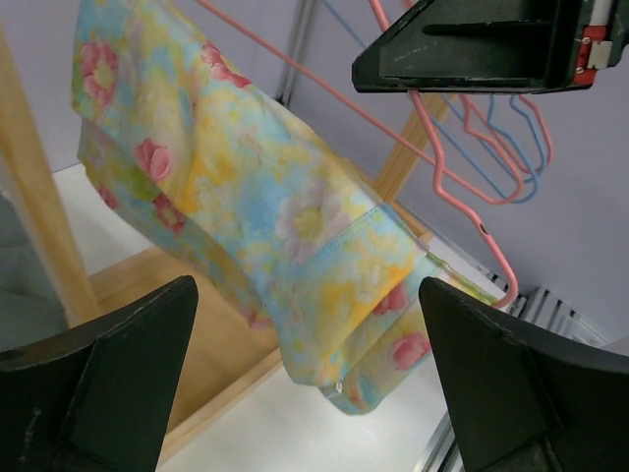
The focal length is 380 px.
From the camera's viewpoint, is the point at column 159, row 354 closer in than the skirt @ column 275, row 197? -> Yep
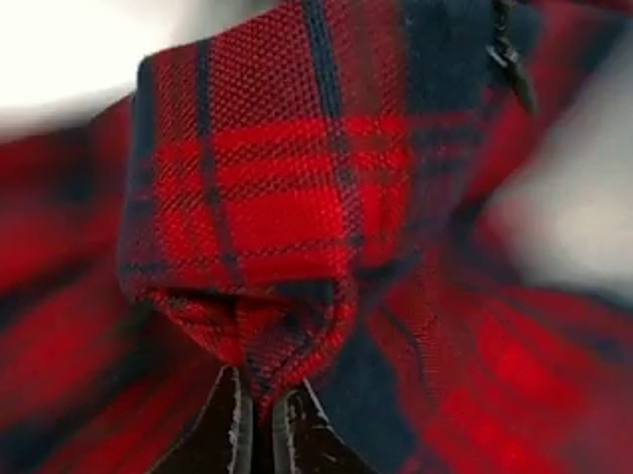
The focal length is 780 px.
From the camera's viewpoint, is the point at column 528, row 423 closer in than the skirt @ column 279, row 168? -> Nope
